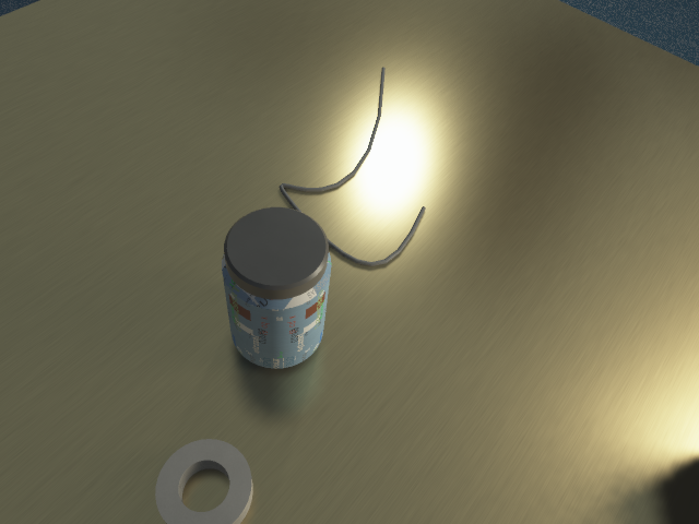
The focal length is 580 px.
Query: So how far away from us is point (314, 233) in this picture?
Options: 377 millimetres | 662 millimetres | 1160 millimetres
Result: 377 millimetres
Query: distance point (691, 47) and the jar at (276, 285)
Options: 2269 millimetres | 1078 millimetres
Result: 2269 millimetres
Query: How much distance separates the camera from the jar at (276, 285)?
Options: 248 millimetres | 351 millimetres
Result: 351 millimetres
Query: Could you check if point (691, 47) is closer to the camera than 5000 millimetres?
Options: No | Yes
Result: Yes
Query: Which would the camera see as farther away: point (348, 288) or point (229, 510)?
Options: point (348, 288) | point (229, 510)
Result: point (348, 288)
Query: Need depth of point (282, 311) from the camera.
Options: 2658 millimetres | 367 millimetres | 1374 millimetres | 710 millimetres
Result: 367 millimetres
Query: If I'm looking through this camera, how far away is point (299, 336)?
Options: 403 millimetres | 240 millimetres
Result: 403 millimetres
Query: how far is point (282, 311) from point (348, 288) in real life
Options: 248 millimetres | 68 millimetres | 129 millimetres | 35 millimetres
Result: 129 millimetres
